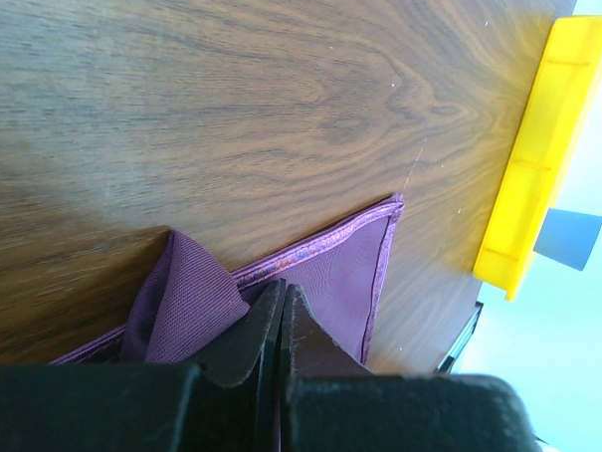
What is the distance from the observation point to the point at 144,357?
9.7 centimetres

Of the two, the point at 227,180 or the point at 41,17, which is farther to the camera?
the point at 227,180

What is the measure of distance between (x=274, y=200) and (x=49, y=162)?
72mm

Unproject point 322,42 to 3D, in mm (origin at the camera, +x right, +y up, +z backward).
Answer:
(7, 61, -129)

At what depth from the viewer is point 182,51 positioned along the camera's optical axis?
0.295ft

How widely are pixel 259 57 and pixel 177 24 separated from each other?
2.7 centimetres

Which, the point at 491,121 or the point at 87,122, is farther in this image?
the point at 491,121

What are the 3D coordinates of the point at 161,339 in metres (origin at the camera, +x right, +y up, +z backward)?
(-0.032, -0.026, -0.089)

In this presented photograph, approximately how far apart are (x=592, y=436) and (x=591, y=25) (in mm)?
723

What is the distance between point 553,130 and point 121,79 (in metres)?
0.525

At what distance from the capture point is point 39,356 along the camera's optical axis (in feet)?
0.281

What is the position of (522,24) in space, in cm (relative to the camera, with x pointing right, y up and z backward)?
(19.9, 18.1, -34.1)

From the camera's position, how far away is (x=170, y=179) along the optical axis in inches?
3.89

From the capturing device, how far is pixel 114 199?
0.290ft

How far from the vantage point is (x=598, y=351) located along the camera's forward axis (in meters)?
0.684

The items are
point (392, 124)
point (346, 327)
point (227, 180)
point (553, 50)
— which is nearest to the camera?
point (227, 180)

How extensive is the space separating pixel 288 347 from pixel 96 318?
1.89 inches

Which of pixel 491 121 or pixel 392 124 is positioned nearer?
pixel 392 124

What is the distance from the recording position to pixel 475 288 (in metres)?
0.648

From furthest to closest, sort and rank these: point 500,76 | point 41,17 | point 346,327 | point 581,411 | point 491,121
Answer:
1. point 581,411
2. point 491,121
3. point 500,76
4. point 346,327
5. point 41,17

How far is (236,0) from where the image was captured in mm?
97

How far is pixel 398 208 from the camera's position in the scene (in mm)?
224

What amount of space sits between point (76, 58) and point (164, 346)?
62 millimetres
